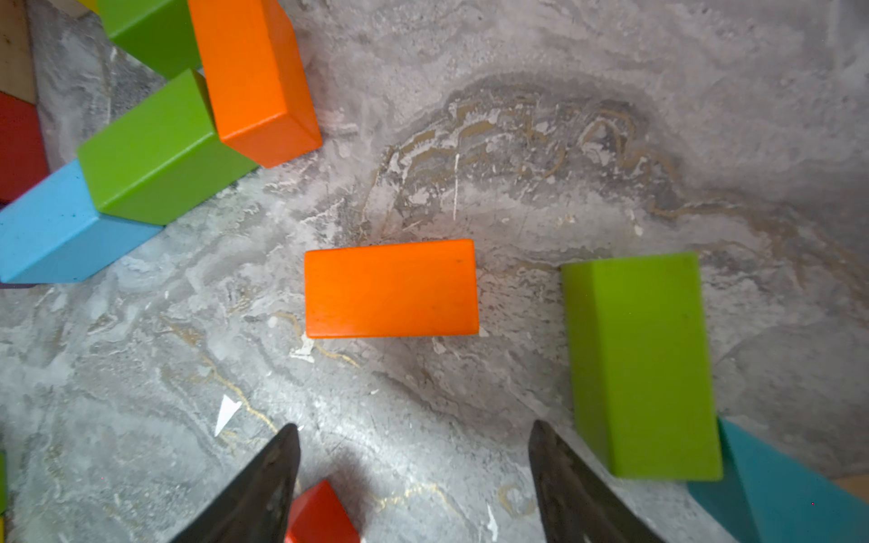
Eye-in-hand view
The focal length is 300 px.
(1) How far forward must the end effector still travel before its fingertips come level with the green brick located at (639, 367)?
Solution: 0.6 centimetres
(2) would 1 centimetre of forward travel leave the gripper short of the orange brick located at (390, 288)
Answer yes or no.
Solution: yes
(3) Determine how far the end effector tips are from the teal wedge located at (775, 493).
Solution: 9.8 centimetres
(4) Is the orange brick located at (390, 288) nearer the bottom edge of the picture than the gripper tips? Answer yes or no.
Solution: no
